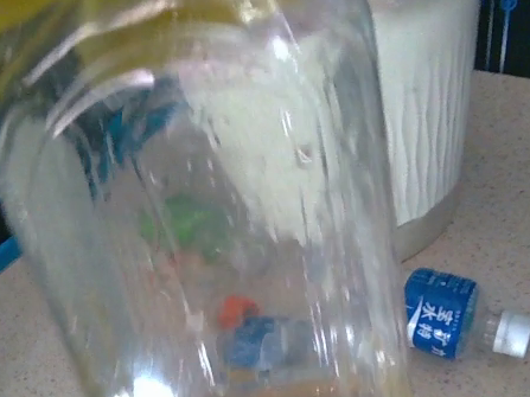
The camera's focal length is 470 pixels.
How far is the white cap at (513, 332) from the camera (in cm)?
33.2
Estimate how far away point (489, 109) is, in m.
0.538
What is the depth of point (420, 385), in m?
0.363
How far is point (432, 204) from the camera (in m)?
0.403
